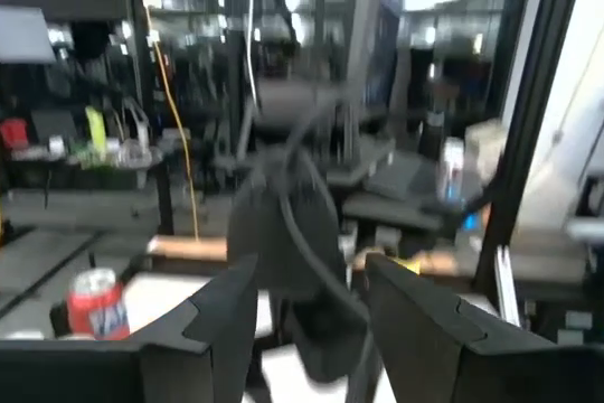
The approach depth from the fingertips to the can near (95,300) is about 261 millimeters.
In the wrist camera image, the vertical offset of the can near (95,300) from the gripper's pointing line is 194 millimeters down.
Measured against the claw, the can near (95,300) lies left.
